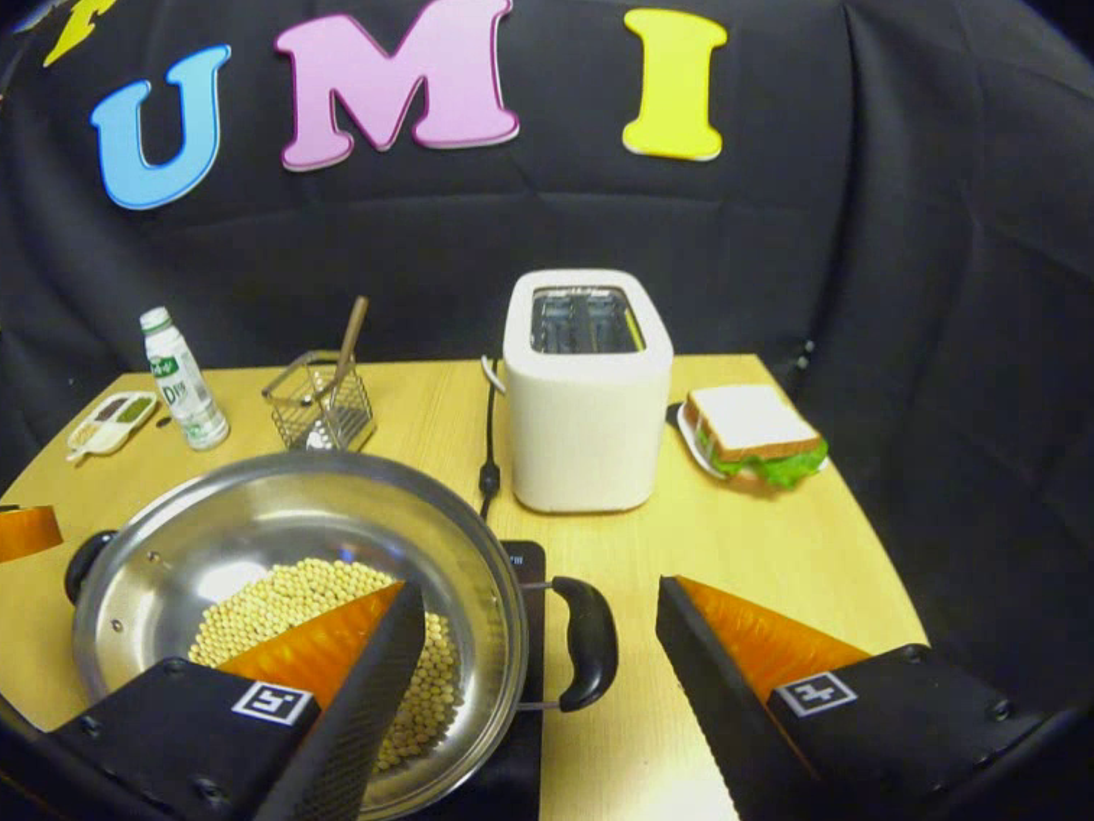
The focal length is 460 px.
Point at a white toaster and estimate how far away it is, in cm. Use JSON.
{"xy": [587, 351], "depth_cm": 31.7}
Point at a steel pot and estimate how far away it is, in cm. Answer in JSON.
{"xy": [285, 508], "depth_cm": 25.3}
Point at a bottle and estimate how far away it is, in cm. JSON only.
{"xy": [169, 359], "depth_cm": 41.2}
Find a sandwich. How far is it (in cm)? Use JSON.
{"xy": [760, 443], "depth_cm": 36.0}
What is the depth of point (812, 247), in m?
0.686
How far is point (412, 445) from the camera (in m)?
0.486
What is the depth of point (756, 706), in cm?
6.4
